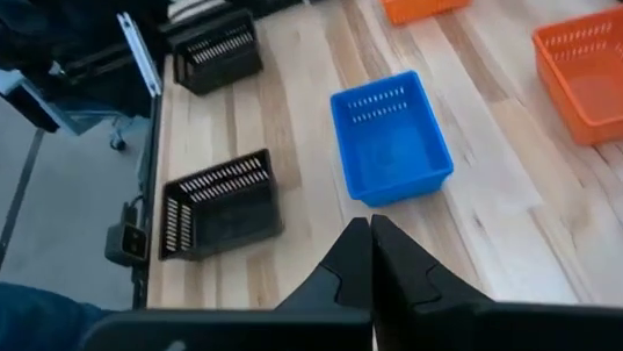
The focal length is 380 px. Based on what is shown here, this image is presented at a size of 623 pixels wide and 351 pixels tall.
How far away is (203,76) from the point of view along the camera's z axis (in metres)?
0.645

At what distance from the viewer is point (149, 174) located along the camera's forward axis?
0.617 m

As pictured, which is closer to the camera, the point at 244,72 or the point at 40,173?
the point at 244,72

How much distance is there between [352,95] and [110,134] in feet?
6.315

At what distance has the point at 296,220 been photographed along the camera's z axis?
0.489 meters

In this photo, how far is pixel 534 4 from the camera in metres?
0.543

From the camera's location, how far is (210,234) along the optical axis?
1.698ft

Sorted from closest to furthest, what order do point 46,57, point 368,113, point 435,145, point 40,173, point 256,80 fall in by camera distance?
point 435,145, point 368,113, point 256,80, point 46,57, point 40,173

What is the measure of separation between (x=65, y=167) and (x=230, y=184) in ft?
6.624

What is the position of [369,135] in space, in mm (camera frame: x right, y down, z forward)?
(80, -55, 514)

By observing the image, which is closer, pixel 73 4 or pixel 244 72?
pixel 244 72

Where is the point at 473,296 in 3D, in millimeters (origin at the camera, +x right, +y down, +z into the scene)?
(27, 20, 62)

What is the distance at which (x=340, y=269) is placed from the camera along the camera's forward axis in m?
0.072

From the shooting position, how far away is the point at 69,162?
83.94 inches

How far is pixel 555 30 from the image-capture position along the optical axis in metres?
0.438

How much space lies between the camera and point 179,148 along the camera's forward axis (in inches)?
24.71

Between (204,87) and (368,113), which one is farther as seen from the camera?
(204,87)

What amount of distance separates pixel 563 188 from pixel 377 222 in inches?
15.59

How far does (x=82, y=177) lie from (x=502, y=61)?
2118 millimetres

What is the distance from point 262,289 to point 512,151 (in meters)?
0.343

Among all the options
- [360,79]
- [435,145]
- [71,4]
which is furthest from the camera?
[71,4]

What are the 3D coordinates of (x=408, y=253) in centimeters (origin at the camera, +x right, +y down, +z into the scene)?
(2.1, 1.7, 7.9)
